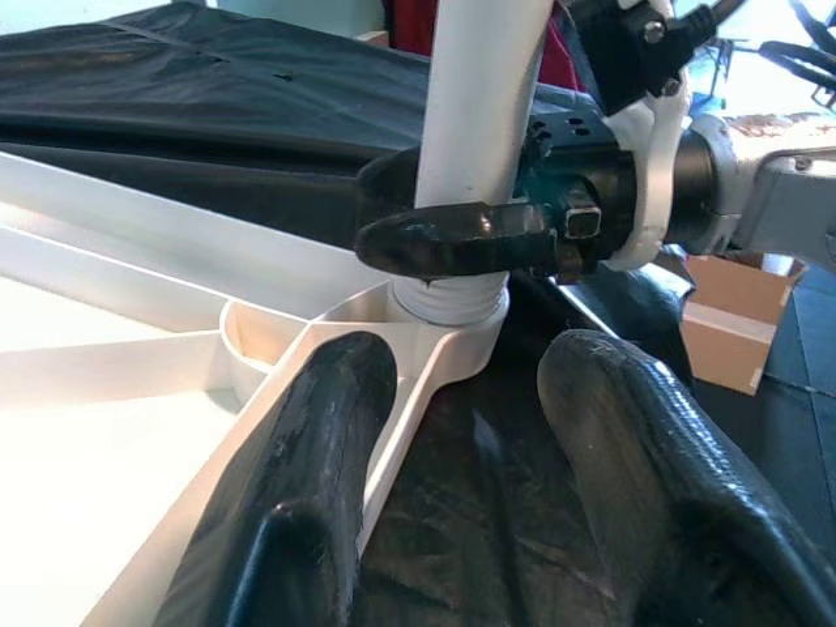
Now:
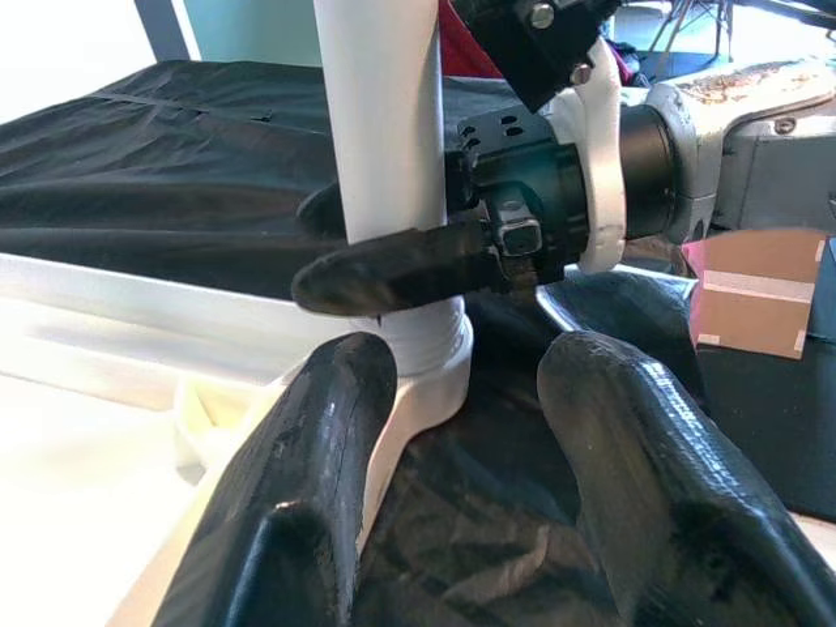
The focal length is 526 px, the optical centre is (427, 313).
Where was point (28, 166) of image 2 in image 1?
[35, 80]
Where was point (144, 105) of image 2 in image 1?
[159, 42]
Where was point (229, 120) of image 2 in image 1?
[250, 72]
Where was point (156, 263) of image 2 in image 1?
[179, 193]
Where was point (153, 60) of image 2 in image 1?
[164, 3]
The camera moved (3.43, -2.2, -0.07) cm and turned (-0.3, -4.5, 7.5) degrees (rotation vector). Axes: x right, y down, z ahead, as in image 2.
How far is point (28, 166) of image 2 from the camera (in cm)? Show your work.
Same point in image 1: (35, 80)
Lens distortion: too large to triangulate
Estimated depth ≈ 41.1 cm
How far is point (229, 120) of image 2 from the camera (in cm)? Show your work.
Same point in image 1: (250, 72)
Lens distortion: small
With the camera's turn undone = (250, 72) rotated by (0.3, 4.5, -7.5) degrees = (265, 97)
Disparity in x = 265 − 229 = 36 px
Pixels from centre = 265 − 427 = -162 px
Depth = (focal length × move right − pixels from centre × move ahead) / disparity = (526 × 3.43 − (-162) × (-0.07)) / 36 = (1804.18 − 11.34) / 36 = 1792.84 / 36 = 49.8 cm
